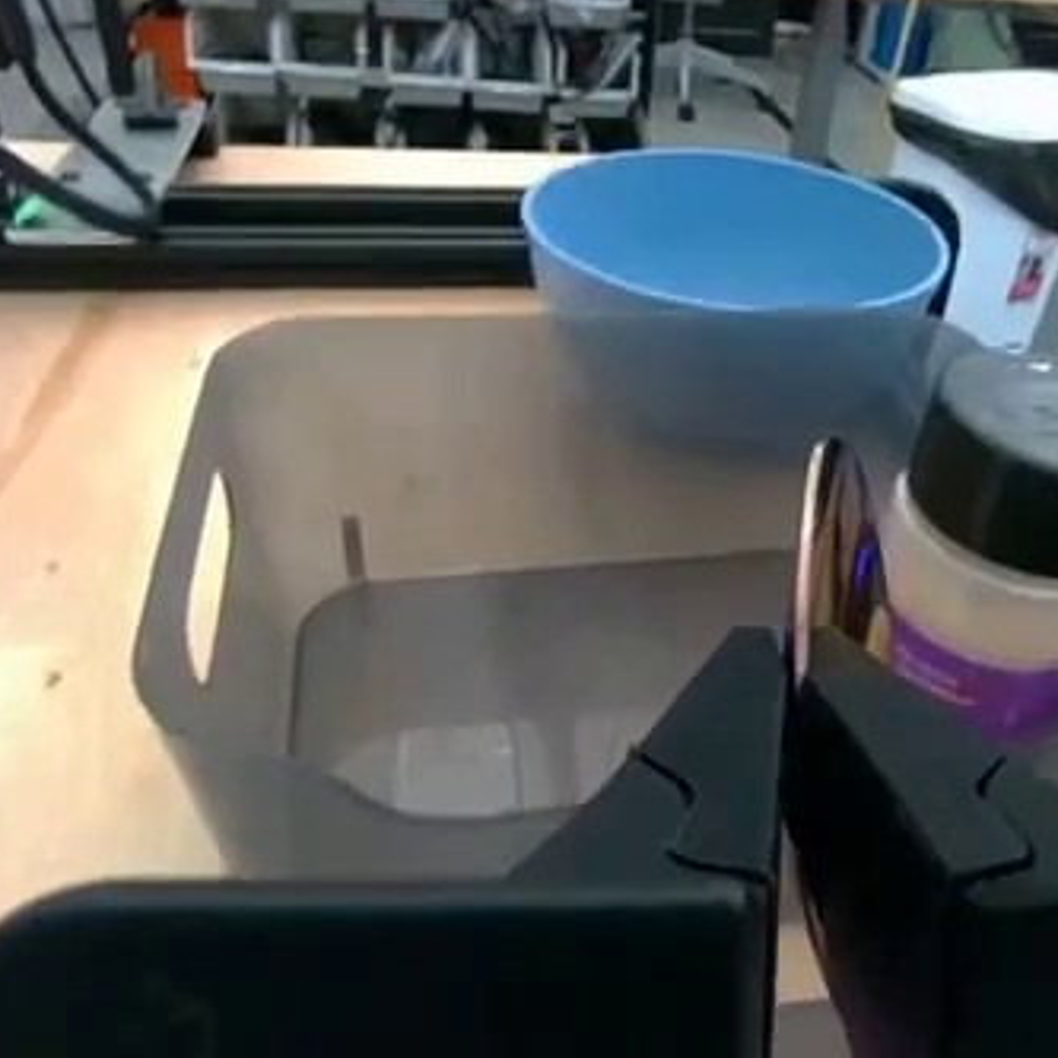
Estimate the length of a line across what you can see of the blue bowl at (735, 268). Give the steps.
True span ≈ 12.3 cm
Edge pixels: (533, 276), (922, 319)
Span in the image = √((922 − 533)² + (319 − 276)²) = 391 px
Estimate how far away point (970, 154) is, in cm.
179.8
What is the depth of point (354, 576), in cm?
28.9
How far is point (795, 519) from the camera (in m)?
0.326
